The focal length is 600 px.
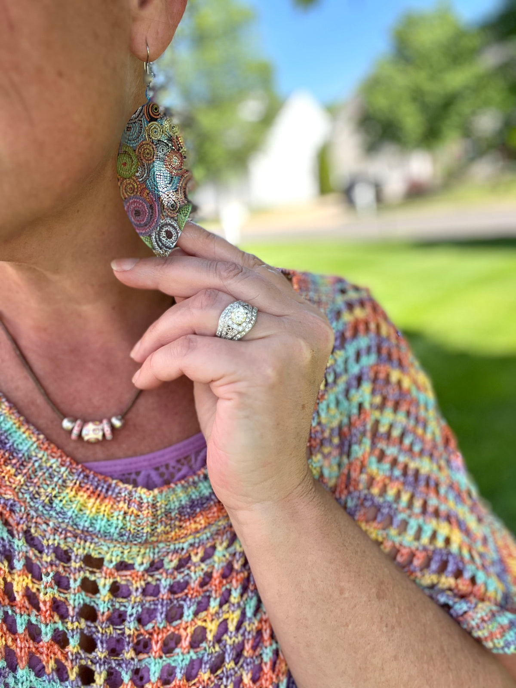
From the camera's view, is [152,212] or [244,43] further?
[244,43]

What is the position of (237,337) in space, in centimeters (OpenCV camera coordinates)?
(-4, -1, 109)

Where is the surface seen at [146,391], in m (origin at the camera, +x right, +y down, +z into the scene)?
(-0.25, 0.11, 1.37)

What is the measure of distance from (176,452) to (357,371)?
1.60 ft

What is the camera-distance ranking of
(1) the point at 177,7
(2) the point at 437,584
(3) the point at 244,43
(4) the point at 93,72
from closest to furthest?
(4) the point at 93,72 < (1) the point at 177,7 < (2) the point at 437,584 < (3) the point at 244,43

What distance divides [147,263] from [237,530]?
21.9 inches

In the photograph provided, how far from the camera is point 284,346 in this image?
1.08 meters

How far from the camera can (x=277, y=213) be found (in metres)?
34.2

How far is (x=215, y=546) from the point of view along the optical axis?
48.2 inches

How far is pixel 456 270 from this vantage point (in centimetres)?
1024

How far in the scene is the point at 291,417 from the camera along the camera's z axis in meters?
1.11

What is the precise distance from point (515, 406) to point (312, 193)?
3849 centimetres

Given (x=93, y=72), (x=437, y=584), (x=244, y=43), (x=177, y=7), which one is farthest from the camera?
(x=244, y=43)

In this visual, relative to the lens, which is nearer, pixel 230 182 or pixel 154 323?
pixel 154 323

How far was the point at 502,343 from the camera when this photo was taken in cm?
613

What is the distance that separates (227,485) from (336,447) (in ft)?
1.18

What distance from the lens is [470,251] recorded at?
477 inches

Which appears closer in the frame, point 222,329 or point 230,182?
point 222,329

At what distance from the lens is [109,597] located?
113 cm

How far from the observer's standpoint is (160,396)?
137 centimetres

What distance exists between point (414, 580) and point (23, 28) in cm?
128

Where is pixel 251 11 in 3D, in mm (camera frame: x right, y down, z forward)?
(-333, -16603, 29938)

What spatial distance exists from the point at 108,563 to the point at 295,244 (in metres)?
15.9
